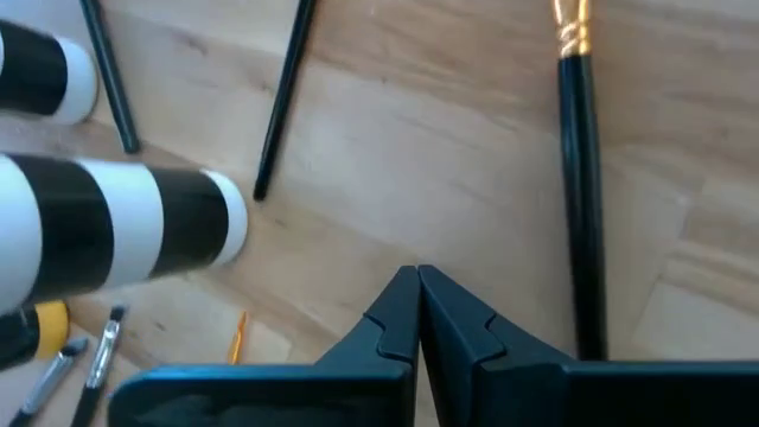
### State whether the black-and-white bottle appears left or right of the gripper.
left

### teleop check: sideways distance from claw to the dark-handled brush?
right: 3.7 centimetres

